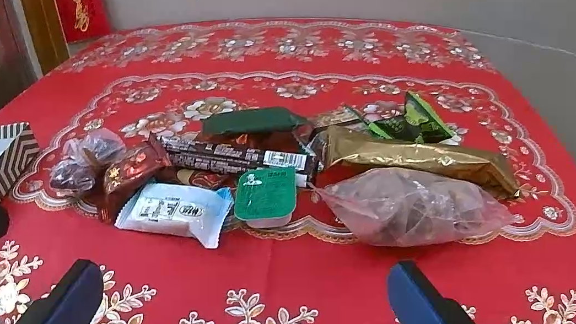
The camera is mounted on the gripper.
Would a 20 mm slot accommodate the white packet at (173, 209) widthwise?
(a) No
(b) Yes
(a) No
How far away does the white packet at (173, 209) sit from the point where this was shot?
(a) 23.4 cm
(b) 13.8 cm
(a) 23.4 cm
